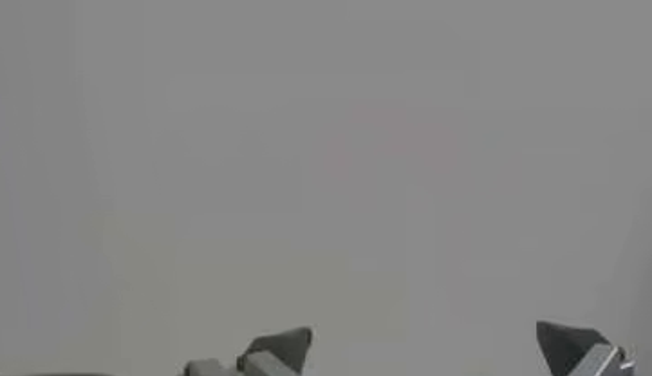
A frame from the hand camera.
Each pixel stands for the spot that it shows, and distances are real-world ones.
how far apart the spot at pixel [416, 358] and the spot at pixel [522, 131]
Just about 28.2 centimeters.
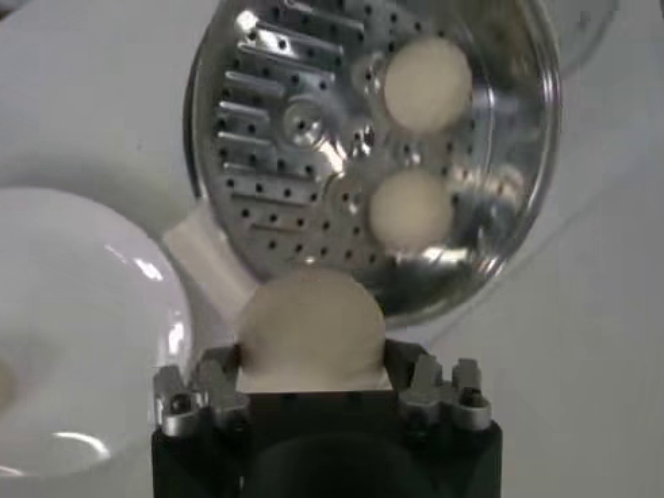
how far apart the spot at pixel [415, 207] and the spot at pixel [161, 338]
Just about 32.2 centimeters.
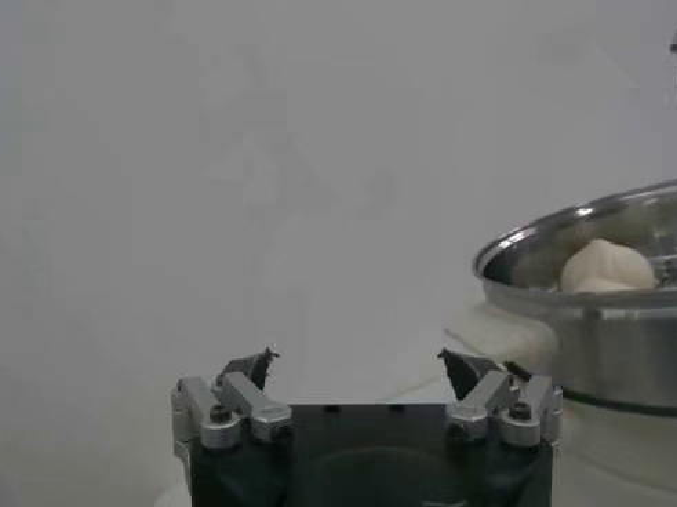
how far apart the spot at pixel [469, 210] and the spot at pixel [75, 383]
Just about 58.3 centimeters.
